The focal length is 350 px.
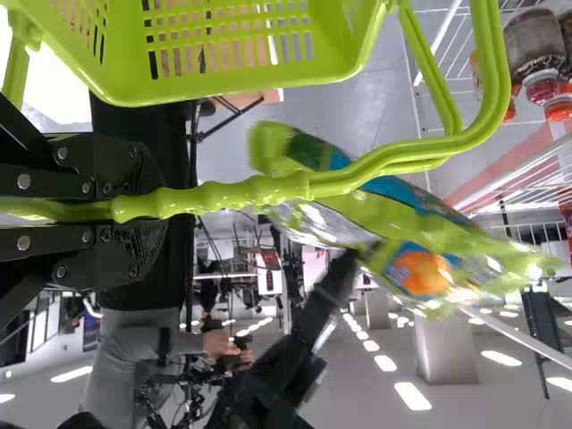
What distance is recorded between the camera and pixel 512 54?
0.526 m

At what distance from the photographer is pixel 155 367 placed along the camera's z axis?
3.814 ft

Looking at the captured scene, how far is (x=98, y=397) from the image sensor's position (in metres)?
1.090

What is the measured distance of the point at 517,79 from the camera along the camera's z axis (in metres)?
0.534

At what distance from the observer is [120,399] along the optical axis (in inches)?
43.16

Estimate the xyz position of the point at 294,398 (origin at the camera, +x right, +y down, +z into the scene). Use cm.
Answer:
(0.8, 16.5, 30.7)

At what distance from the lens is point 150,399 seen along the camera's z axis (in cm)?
113.0

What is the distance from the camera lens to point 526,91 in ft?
1.729

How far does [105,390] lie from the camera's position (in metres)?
1.097

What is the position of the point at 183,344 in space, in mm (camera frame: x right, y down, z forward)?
(-344, 452, 1181)

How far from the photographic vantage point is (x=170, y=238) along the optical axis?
1.211 meters

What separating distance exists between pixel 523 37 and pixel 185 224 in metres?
1.051

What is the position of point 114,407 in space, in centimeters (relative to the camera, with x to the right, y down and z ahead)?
(-53.3, 61.3, 108.6)
